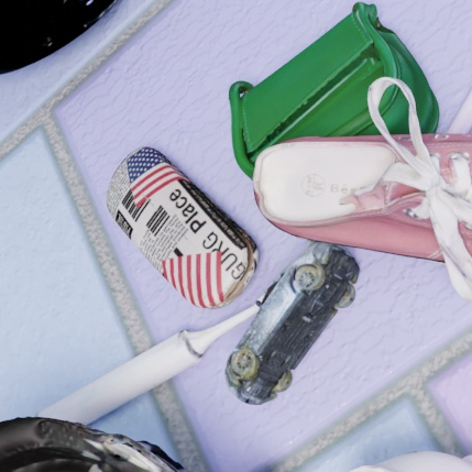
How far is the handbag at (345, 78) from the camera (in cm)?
68.2
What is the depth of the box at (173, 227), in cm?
73.5
